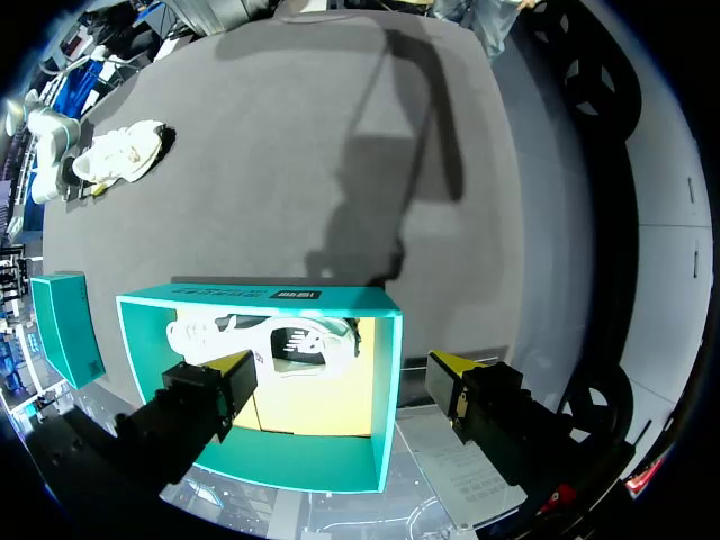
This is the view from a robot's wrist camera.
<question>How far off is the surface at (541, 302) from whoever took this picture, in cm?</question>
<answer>Roughly 36.5 cm from the viewpoint.</answer>
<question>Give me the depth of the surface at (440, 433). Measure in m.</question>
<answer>I'd say 0.276 m.</answer>
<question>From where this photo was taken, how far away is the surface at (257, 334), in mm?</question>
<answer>It's 249 mm away.</answer>
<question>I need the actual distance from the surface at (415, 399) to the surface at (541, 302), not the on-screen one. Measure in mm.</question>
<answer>I'd say 316 mm.</answer>
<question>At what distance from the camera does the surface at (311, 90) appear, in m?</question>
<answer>0.318 m from the camera.</answer>
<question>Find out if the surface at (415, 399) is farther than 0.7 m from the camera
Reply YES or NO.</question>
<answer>NO</answer>
